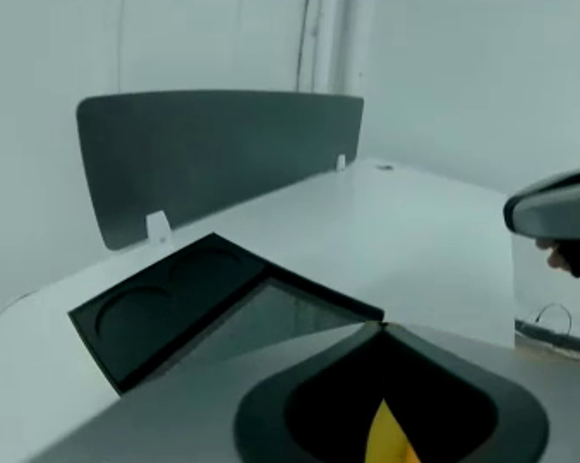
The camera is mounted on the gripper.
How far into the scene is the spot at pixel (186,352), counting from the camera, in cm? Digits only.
23.6
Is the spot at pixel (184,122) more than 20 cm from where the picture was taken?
yes
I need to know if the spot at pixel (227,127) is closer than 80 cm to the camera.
yes
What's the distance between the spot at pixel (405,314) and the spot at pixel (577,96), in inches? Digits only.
36.9
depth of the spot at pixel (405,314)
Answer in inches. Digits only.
13.1
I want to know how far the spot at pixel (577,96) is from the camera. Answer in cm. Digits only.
42.3
